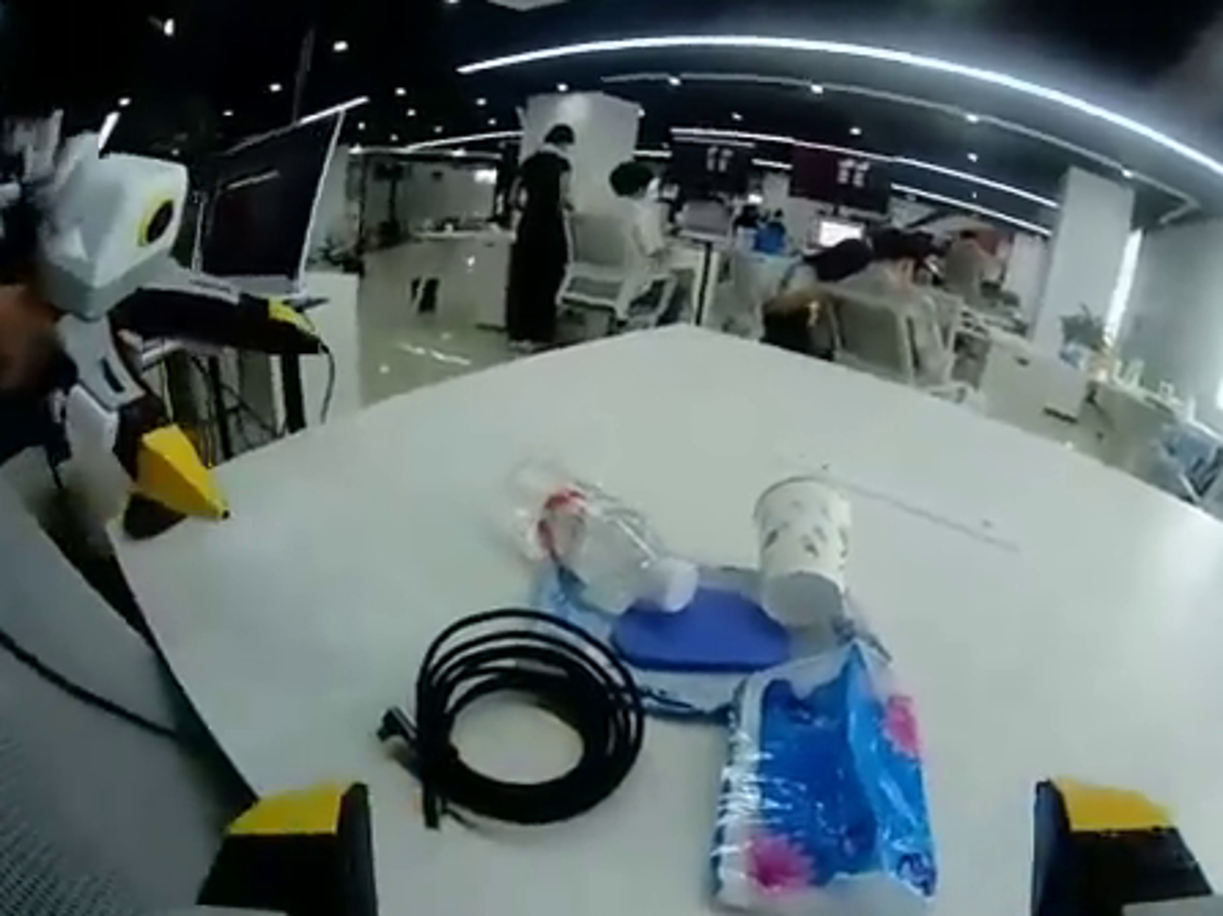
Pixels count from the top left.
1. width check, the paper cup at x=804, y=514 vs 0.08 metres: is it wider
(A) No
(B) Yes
A
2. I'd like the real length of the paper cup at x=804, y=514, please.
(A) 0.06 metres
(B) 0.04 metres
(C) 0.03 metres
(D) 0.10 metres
D
